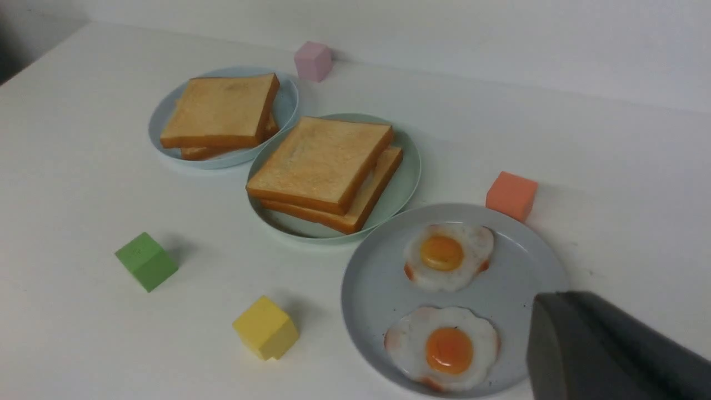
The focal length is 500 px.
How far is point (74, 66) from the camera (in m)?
0.786
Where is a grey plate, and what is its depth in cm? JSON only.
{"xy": [381, 296], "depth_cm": 44.2}
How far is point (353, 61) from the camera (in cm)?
70.0
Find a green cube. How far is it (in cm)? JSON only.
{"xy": [144, 259], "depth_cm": 46.3}
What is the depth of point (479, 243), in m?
0.458
